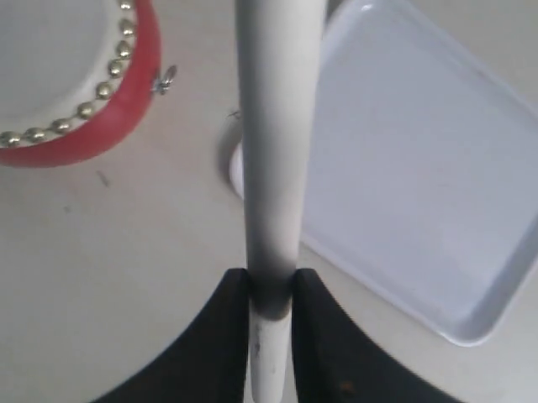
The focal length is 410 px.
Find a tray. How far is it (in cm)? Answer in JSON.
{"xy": [421, 207], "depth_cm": 33.5}
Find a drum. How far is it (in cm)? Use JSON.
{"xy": [81, 59], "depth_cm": 20.3}
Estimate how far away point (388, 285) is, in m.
0.328
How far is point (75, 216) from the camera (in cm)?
30.5
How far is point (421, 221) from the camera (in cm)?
33.5
